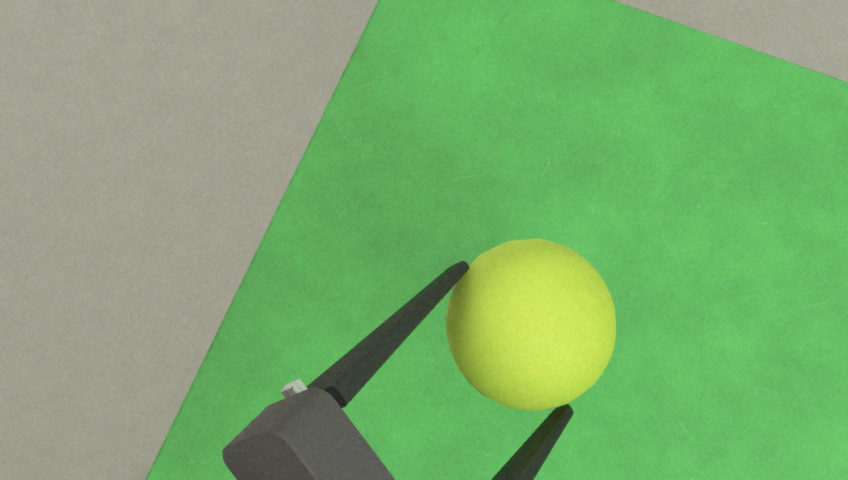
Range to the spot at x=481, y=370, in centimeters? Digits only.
64.6
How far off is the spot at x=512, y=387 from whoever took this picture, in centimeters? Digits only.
64.3
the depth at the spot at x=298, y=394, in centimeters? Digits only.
57.3
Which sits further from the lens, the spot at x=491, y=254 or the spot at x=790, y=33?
spot at x=790, y=33
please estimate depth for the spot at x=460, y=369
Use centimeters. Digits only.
66.3
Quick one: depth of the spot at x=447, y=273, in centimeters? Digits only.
65.0
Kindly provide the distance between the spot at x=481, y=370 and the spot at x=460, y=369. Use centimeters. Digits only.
1.9
